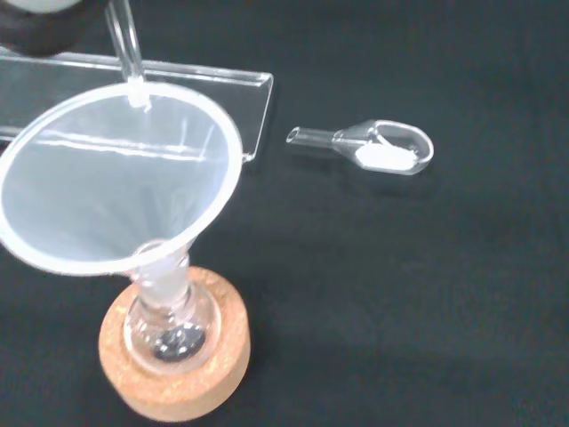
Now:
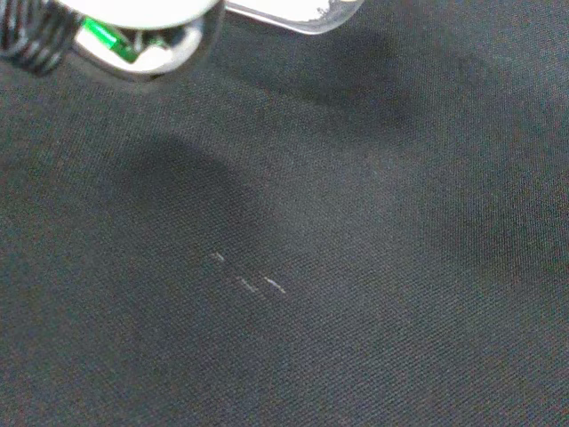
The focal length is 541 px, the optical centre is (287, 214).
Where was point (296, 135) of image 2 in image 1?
[416, 210]
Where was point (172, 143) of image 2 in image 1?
[371, 218]
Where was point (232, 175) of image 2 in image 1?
[395, 227]
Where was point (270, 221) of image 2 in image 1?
[412, 241]
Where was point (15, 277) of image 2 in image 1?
[332, 265]
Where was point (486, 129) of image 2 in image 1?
[497, 198]
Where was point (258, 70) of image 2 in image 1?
[397, 188]
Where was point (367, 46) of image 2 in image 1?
[439, 172]
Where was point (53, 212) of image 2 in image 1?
[338, 245]
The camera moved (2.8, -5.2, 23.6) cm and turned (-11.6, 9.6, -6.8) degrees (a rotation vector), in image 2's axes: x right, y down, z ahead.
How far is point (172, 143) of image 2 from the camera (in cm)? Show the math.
Match in image 1: (371, 218)
Lens distortion: small
Corrected for the turn = (371, 218) rotated by (11.6, -9.6, 6.8) degrees = (286, 112)
Parallax in x = 286 - 172 = 114 px
Pixels from centre = 286 - 287 = -1 px
Depth = (focal length * move right - pixels from centre * move ahead) / parallax = (541 * 2.8 - (-1) * 23.6) / 114 = (1514.8 - (-23.6)) / 114 = 1538.4 / 114 = 13.5 cm
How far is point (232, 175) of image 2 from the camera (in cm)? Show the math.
Match in image 1: (395, 227)
Lens distortion: small
Corrected for the turn = (395, 227) rotated by (11.6, -9.6, 6.8) degrees = (308, 125)
Parallax in x = 308 - 232 = 76 px
Pixels from centre = 308 - 287 = 21 px
Depth = (focal length * move right - pixels from centre * move ahead) / parallax = (541 * 2.8 - 21 * 23.6) / 76 = (1514.8 - 495.6) / 76 = 1019.2 / 76 = 13.4 cm
